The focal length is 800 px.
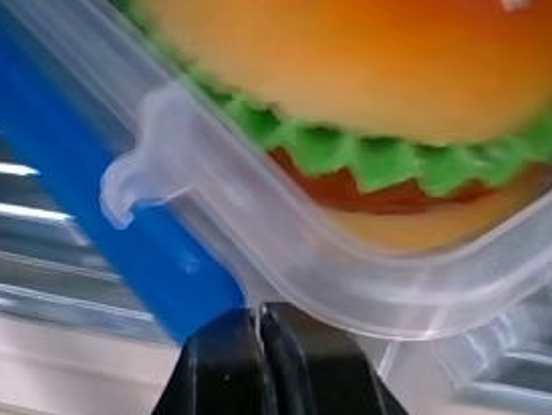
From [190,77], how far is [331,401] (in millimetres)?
74

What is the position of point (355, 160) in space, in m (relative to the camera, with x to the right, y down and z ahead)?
(0.013, -0.007, 0.134)

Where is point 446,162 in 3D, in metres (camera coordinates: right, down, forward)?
(0.028, -0.007, 0.136)

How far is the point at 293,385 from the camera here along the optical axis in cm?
7.3

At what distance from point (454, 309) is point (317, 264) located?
2.2cm

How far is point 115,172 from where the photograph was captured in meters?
0.124

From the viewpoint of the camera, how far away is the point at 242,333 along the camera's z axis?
8.2 cm

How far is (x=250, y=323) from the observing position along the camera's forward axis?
85 millimetres

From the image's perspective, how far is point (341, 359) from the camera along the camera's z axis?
7.6 cm

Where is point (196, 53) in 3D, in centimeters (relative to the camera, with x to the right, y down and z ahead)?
(-1.4, -2.6, 13.7)

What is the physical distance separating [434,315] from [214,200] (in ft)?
0.120

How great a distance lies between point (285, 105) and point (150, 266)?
0.034 meters

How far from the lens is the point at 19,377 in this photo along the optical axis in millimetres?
174

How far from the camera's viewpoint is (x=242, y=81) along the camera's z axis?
13.5cm

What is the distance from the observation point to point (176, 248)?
0.394 ft

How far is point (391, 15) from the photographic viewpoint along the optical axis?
135 millimetres
